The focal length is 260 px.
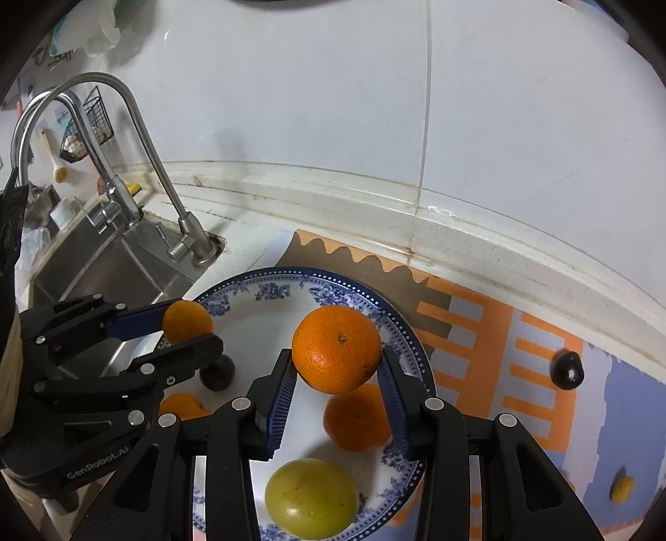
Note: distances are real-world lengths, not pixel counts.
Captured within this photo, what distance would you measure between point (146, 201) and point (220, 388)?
451 millimetres

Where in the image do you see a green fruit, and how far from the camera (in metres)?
(311,495), 0.086 metres

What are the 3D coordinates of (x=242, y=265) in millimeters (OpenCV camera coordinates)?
(-93, -20, 241)

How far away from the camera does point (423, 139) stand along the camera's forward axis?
0.157 metres

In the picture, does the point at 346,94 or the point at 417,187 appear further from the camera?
the point at 417,187

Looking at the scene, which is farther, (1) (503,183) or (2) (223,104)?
(2) (223,104)

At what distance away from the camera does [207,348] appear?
0.119 metres

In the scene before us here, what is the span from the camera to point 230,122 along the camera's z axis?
0.221 metres

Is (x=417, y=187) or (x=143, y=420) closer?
(x=143, y=420)

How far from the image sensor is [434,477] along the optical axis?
0.150 ft

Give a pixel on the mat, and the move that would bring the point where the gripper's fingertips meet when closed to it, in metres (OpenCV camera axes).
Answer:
(520, 333), offset (0.146, 0.001, 0.036)

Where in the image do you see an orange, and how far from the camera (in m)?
(336, 348), 0.098 m

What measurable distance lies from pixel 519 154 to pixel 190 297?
11.95 inches

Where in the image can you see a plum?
[567, 369]

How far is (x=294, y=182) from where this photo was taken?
243 mm

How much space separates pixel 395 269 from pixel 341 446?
0.143 meters

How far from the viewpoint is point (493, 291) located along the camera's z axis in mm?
191

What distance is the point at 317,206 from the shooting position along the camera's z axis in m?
0.245

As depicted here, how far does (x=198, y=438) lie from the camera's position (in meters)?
0.061

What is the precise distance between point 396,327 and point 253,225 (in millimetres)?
200

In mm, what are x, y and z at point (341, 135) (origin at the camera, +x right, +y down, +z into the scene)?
(3, -125, 186)
